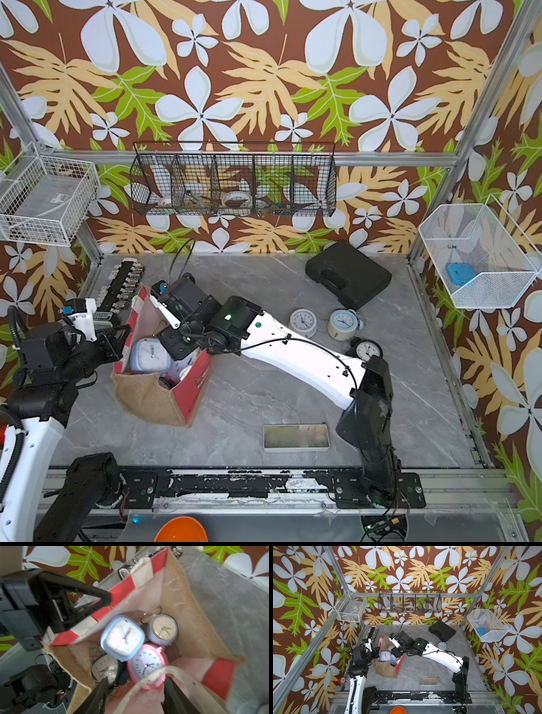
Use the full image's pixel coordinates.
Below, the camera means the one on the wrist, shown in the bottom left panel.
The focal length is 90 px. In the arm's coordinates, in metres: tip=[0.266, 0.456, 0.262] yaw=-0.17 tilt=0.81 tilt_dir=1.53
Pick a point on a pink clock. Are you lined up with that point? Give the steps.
Pink clock: pixel (147, 662)
Where the gripper would land if lowered straight down: (142, 671)
Offset right in the image: about 0.012 m
Offset up in the image: about 0.022 m
Image right, in the arm's axes = (cos(yaw), sin(yaw)) = (cos(-0.17), sin(-0.17)) = (0.986, -0.169)
Image up, in the arm's axes = (-sin(yaw), cos(yaw)) = (0.169, 0.986)
Move = offset right * image right + offset up * image up = 0.012 * (0.986, -0.169) + 0.022 * (0.169, 0.986) = (0.016, 0.020) m
New position = tip + move = (0.266, 0.456) + (0.016, 0.020) = (0.282, 0.476) m
Distance to move = sqrt(0.016^2 + 0.020^2) = 0.026 m
Lined up (within 0.02 m)? 0.026 >= 0.02, so no
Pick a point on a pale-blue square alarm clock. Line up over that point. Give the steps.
Pale-blue square alarm clock: pixel (122, 637)
Where the gripper would land if lowered straight down: (142, 671)
Offset right in the image: about -0.041 m
Offset up in the image: about 0.072 m
Image right, in the arm's axes = (cos(yaw), sin(yaw)) = (cos(-0.17), sin(-0.17)) = (0.986, -0.169)
Image up, in the arm's axes = (-sin(yaw), cos(yaw)) = (0.169, 0.986)
Move = offset right * image right + offset up * image up = -0.041 * (0.986, -0.169) + 0.072 * (0.169, 0.986) = (-0.028, 0.078) m
New position = tip + move = (0.266, 0.456) + (-0.028, 0.078) = (0.238, 0.534) m
Distance to move = sqrt((-0.028)^2 + 0.078^2) = 0.083 m
Lined up to begin with (within 0.02 m)? 0.083 >= 0.02, so no
